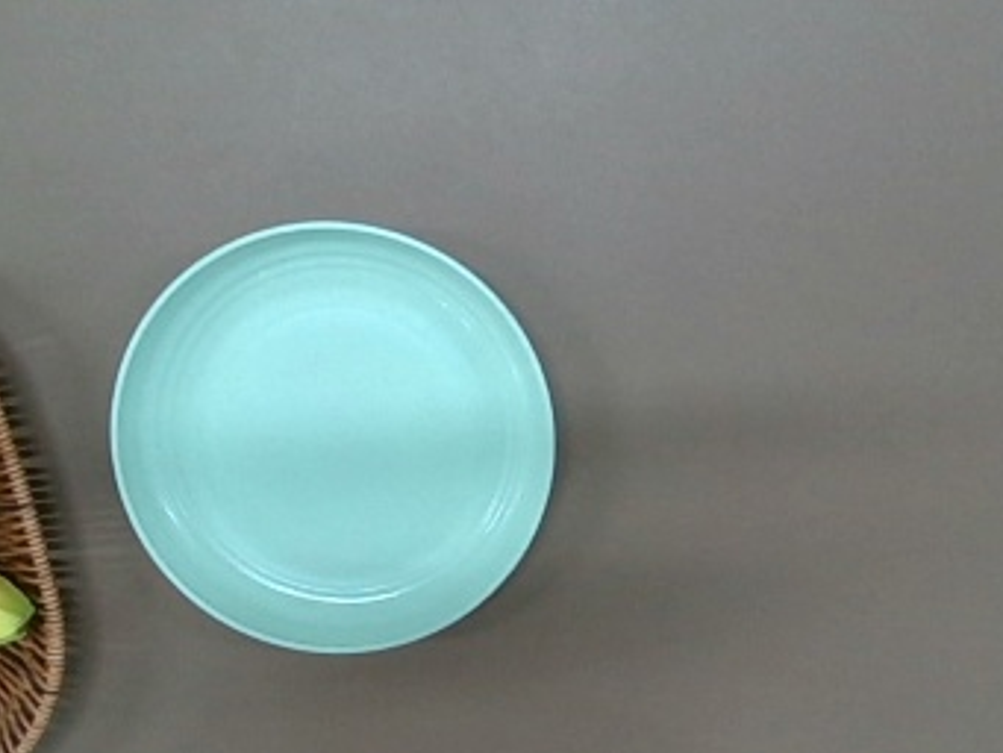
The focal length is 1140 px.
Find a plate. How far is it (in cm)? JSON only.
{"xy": [333, 436], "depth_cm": 53.0}
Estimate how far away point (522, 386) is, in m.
0.512
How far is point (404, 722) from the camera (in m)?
0.564
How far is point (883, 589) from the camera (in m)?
0.550
